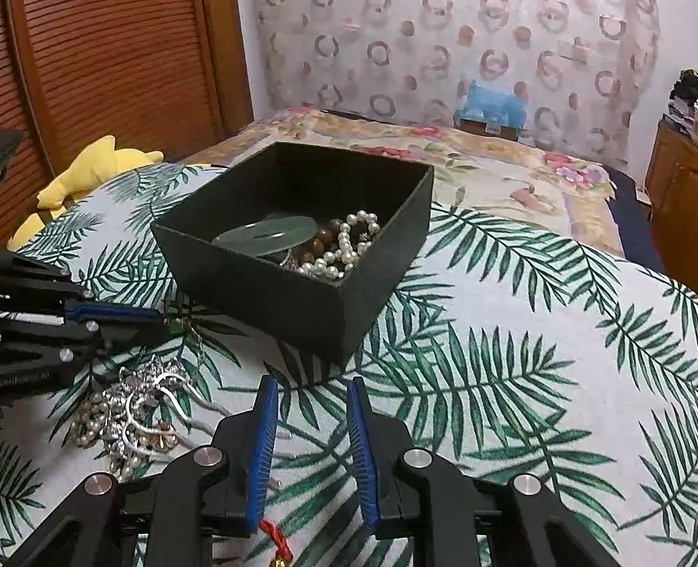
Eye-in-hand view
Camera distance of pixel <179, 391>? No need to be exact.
Approximately 17 cm.
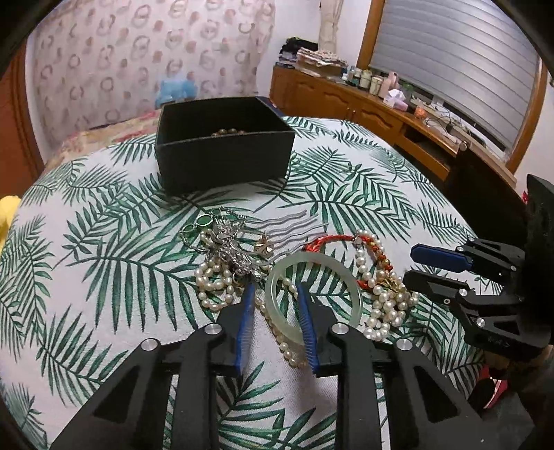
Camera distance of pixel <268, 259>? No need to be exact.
Approximately 16 cm.
